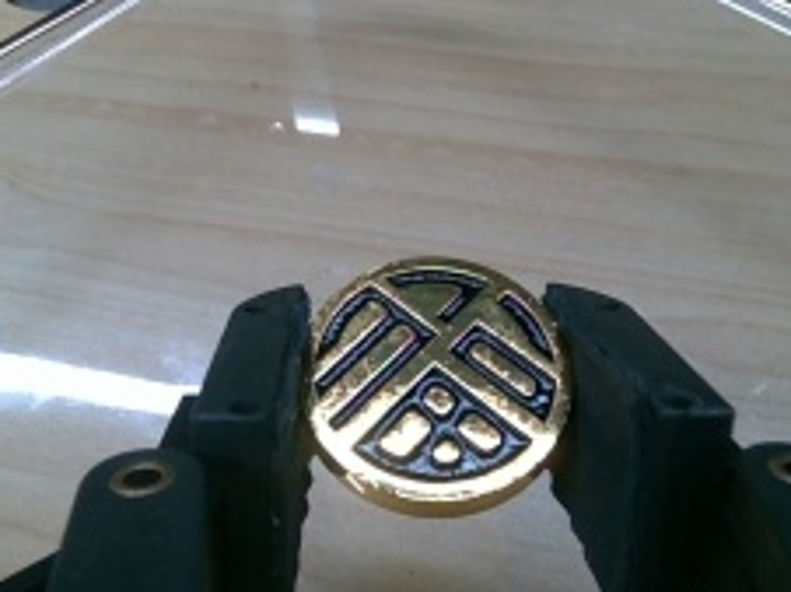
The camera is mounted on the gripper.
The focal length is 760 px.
| the round gold knob span across | 0.030 meters |
